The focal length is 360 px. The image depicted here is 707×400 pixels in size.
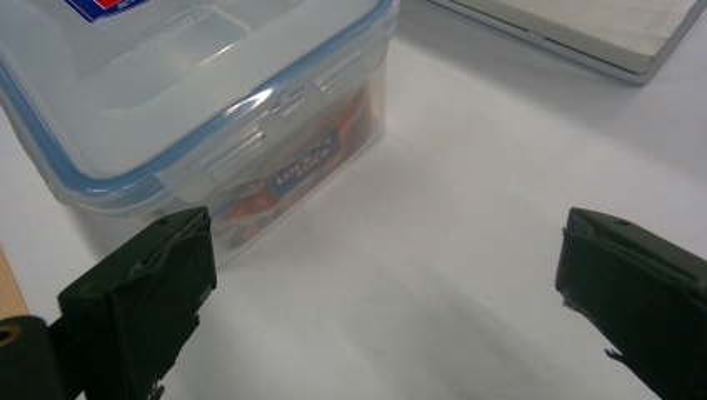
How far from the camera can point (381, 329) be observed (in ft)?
0.44

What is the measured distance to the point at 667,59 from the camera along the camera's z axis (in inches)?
7.30

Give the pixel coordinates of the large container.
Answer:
(190, 100)

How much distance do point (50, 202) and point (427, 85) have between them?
0.20 metres

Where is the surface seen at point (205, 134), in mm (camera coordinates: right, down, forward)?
(-42, -19, 104)

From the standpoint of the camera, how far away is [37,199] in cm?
18.1

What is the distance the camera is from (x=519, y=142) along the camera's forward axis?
0.17m

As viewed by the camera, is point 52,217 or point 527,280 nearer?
point 527,280

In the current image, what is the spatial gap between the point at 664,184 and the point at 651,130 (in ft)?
0.10

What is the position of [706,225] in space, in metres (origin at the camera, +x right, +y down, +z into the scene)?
(0.139, 0.010, 0.141)

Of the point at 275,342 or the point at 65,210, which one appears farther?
the point at 65,210

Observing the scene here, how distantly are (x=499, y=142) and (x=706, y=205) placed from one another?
83 mm

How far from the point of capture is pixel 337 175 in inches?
6.77

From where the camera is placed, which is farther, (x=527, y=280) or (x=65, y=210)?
(x=65, y=210)

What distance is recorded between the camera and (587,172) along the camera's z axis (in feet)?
0.52

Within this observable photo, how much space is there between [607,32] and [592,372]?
6.46 inches

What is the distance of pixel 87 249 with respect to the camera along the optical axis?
6.43 inches

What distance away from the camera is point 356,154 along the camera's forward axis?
177 millimetres
